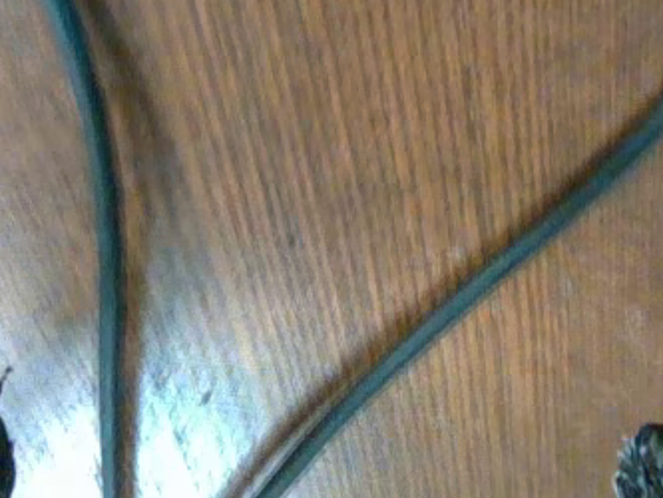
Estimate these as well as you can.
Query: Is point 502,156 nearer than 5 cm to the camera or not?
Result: Nope
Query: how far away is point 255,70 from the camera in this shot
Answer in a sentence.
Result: Judging by eye, point 255,70 is 8.9 cm from the camera.
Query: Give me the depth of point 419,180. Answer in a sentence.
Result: The scene depth at point 419,180 is 9.7 cm.
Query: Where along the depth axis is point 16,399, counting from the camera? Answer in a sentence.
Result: Point 16,399 has a depth from the camera of 11.2 cm.
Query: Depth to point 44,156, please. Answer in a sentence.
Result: Point 44,156 appears at a camera distance of 9.3 cm.
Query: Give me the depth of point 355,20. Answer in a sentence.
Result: The distance between the lens and point 355,20 is 8.6 cm.
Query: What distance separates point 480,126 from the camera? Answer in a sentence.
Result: Point 480,126 appears at a camera distance of 9.4 cm.
